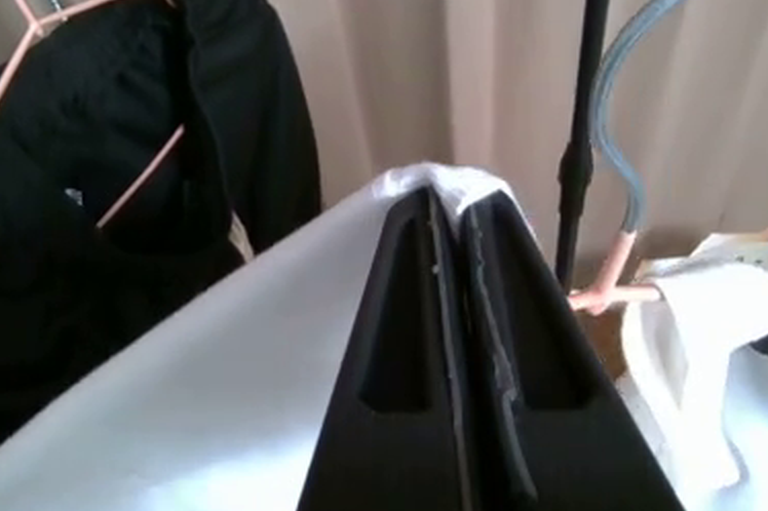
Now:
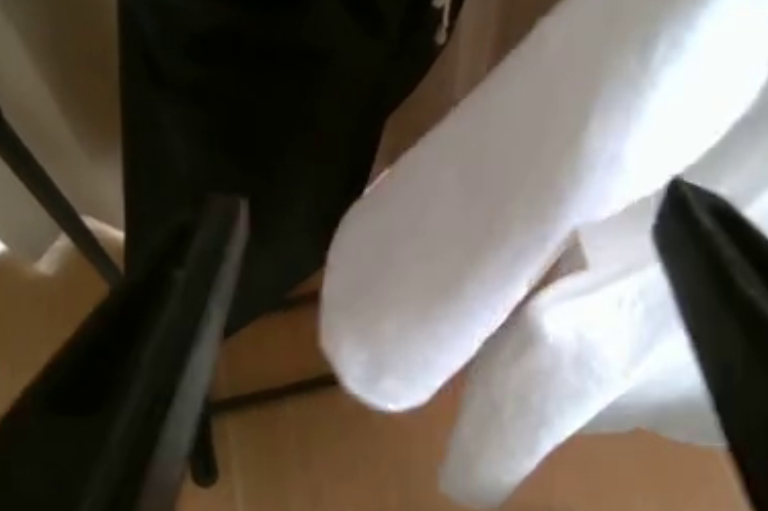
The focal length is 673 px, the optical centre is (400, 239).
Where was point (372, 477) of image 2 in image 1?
out of view
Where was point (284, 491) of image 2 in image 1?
out of view
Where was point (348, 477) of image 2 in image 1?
out of view
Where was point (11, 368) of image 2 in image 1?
out of view
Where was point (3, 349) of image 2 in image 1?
out of view
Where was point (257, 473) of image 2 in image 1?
out of view
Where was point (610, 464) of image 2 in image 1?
out of view
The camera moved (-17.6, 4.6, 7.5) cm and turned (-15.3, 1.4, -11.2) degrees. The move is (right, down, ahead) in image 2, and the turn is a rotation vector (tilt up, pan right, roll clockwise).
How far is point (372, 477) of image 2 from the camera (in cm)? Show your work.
Same point in image 1: out of view, so can't triangulate
Depth by eye ≈ 113.2 cm
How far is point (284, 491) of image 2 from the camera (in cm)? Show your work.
Same point in image 1: out of view, so can't triangulate
Depth by eye ≈ 111.8 cm
